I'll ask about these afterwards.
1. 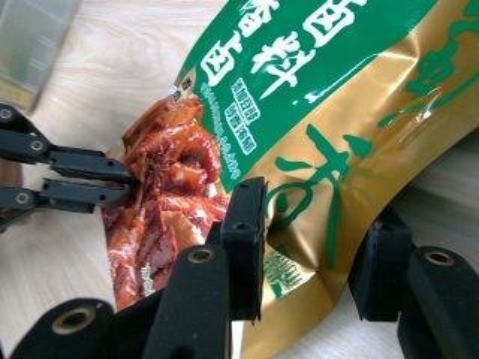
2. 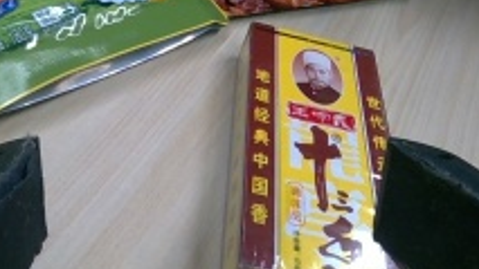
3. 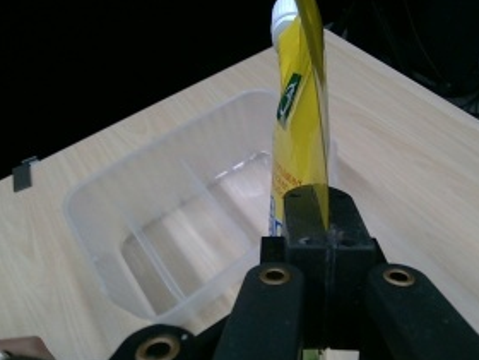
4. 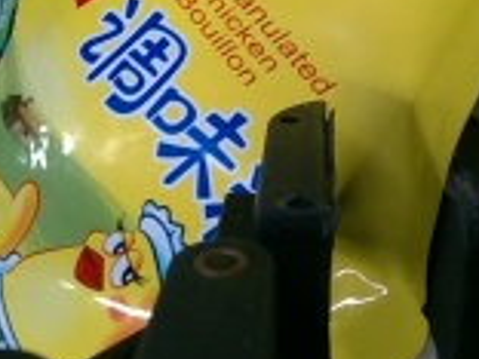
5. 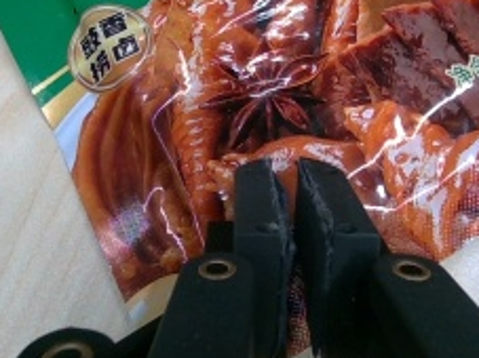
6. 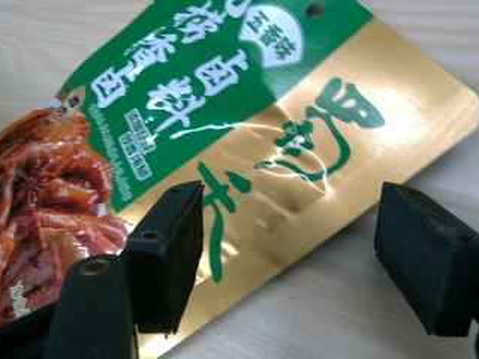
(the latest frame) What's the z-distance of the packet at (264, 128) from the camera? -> roughly 133 mm
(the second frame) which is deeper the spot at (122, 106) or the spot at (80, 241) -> the spot at (122, 106)
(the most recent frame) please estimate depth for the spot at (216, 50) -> roughly 154 mm
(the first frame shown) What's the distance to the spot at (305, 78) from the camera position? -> roughly 109 mm
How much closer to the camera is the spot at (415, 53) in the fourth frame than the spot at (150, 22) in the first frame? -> 146 mm
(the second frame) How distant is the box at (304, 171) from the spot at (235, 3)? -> roughly 118 mm
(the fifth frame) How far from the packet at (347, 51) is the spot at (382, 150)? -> roughly 28 mm
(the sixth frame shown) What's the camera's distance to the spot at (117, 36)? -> roughly 184 mm
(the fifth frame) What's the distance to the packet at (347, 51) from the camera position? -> roughly 118 mm
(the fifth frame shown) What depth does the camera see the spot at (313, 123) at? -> roughly 112 mm
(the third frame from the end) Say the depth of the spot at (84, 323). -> roughly 125 mm
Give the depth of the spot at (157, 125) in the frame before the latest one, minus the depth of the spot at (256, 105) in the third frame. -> -307 mm
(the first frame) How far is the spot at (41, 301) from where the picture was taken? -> roughly 241 mm
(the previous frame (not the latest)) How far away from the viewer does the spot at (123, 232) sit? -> roughly 110 mm
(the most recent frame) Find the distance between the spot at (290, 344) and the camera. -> roughly 113 mm
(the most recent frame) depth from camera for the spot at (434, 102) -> roughly 110 mm
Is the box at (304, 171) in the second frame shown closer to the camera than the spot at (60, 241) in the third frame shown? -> yes
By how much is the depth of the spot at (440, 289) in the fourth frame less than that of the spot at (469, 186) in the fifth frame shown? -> 33 mm
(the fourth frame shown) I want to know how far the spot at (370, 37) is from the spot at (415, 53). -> roughly 13 mm
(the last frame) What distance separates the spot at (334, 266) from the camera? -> roughly 115 mm
